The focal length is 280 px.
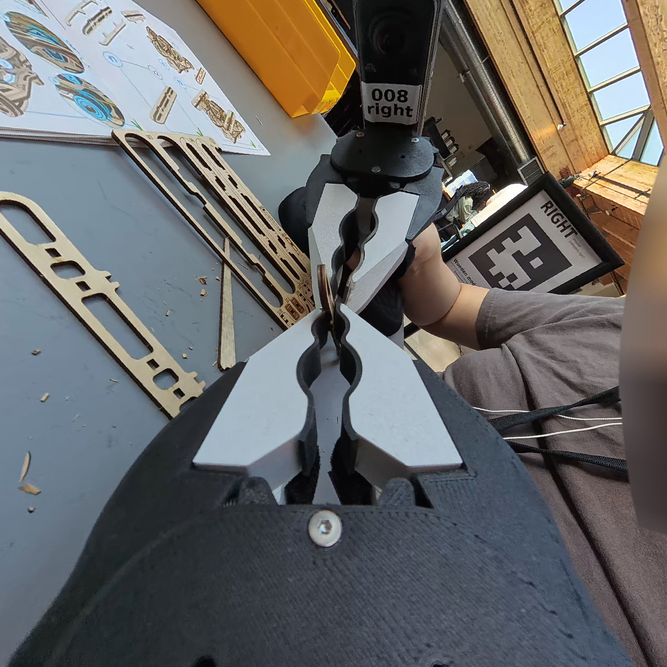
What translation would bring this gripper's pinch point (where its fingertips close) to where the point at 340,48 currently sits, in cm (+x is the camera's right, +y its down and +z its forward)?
(1.3, -50.0, 35.2)

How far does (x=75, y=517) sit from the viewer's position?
0.085m

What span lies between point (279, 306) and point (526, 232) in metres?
0.686

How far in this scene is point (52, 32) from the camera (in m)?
0.155

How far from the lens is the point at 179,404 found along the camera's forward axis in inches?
4.67

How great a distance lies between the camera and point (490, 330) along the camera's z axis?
1.241 ft

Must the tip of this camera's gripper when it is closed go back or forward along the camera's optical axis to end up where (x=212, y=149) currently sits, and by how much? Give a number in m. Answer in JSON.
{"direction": "forward", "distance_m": 0.065}

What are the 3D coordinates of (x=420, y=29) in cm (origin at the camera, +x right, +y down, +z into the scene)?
(4.5, -15.7, 14.5)

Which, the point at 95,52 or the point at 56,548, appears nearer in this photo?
the point at 56,548

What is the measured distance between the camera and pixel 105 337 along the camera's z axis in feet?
0.361

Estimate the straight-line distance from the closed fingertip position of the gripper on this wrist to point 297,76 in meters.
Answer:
0.414

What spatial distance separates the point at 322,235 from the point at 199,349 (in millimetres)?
97

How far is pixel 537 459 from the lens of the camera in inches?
9.86

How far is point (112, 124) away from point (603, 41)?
7.472 m

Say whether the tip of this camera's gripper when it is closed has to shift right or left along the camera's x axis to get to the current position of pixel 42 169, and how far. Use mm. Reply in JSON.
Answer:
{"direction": "left", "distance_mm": 130}

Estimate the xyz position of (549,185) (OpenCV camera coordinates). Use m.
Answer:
(0.460, -0.316, 0.598)

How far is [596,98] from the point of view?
498.8 centimetres

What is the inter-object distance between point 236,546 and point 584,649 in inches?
2.11

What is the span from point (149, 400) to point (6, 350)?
44 mm

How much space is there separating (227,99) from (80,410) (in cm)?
33.3

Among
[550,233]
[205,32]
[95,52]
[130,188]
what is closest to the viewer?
[130,188]

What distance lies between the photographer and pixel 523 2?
454.9 centimetres

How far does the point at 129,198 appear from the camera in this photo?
151 mm

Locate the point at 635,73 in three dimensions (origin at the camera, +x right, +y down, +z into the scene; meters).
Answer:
(4.605, -3.960, 4.261)

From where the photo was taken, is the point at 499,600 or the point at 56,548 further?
the point at 56,548

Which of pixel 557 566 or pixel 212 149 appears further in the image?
pixel 212 149

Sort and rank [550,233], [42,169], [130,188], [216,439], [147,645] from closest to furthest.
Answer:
[147,645]
[216,439]
[42,169]
[130,188]
[550,233]
